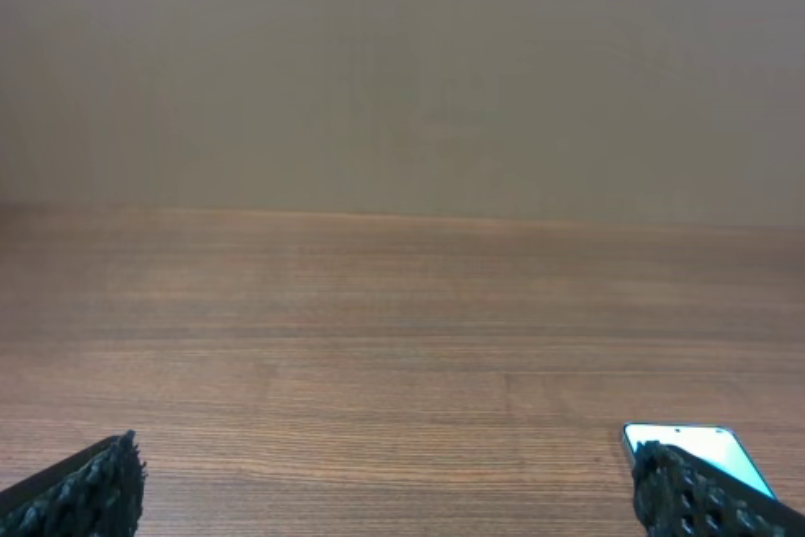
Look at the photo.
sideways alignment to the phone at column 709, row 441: 7.6 in to the right
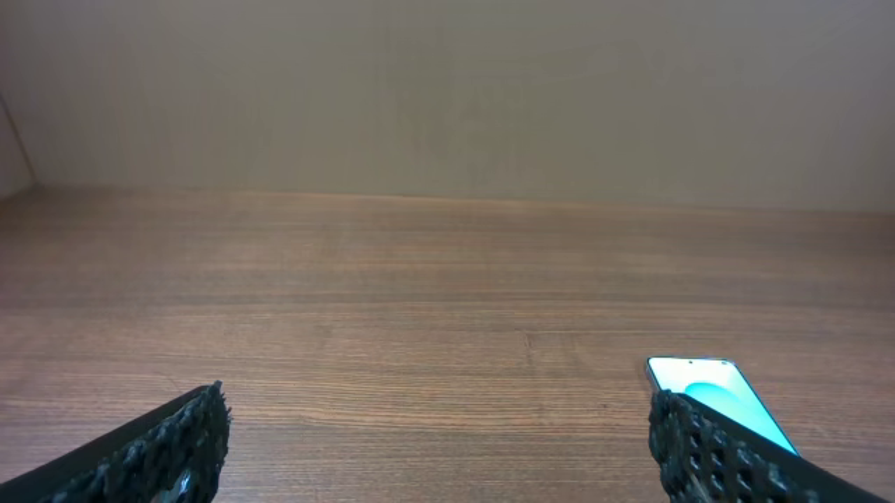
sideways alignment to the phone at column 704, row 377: 7.6 in to the right
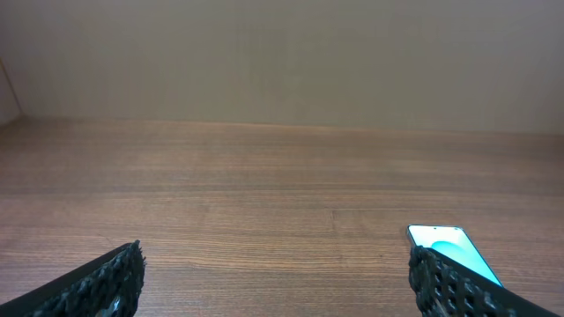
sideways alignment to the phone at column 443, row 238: 7.6 in to the right
